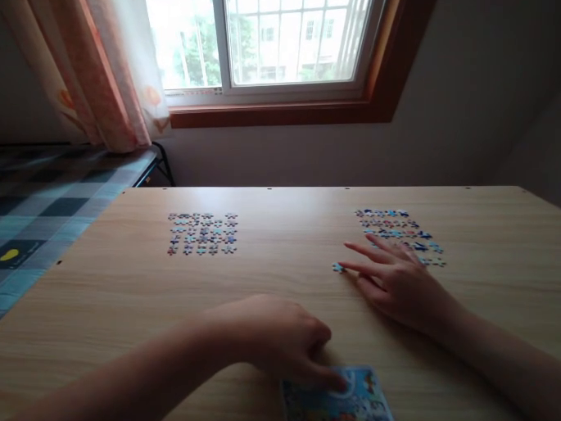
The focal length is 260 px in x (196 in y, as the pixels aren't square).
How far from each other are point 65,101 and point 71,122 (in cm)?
10.7

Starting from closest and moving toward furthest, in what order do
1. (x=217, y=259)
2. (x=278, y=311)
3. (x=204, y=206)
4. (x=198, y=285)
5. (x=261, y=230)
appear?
(x=278, y=311)
(x=198, y=285)
(x=217, y=259)
(x=261, y=230)
(x=204, y=206)

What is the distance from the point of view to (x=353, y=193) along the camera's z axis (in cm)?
61.9

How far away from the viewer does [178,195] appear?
578 mm

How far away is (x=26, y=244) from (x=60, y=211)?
15.9 centimetres

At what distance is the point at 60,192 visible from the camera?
2.469 feet

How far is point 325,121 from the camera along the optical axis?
3.610ft

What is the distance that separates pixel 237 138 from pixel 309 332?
1054mm

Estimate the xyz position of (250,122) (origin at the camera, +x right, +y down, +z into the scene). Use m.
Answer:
(-0.125, -0.500, 1.068)

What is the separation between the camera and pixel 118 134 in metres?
0.877

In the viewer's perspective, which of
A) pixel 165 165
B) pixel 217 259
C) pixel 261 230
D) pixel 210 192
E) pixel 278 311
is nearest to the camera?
pixel 278 311

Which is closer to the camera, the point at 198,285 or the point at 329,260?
the point at 198,285

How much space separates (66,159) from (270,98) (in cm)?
93.0

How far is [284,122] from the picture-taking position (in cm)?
108.8

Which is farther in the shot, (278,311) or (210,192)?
(210,192)

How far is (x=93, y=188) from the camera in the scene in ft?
2.596

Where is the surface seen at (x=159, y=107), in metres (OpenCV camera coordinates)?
(-0.492, -0.561, 0.961)

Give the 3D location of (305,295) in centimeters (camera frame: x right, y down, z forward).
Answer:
(3.0, 14.8, 37.7)

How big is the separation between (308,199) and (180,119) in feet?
2.636

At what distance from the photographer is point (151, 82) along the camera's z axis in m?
0.885

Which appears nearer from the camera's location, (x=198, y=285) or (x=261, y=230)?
(x=198, y=285)

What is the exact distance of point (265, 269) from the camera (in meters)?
0.413

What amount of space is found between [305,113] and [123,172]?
0.796 m
